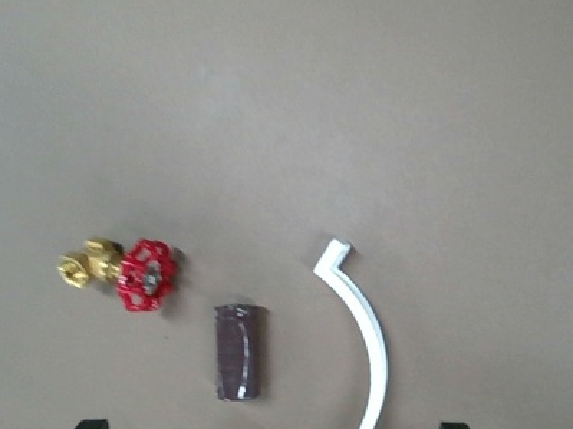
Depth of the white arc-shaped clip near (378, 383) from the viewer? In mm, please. Roughly 339 mm.
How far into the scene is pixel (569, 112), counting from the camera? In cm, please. Maybe 34.1 cm.
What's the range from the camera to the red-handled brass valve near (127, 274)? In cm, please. The depth is 36.7 cm.
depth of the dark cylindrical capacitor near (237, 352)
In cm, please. Depth: 36.5 cm.
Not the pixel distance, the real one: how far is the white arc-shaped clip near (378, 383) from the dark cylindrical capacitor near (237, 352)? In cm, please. Roughly 9.4 cm.
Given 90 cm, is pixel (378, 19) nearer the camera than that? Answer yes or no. Yes.
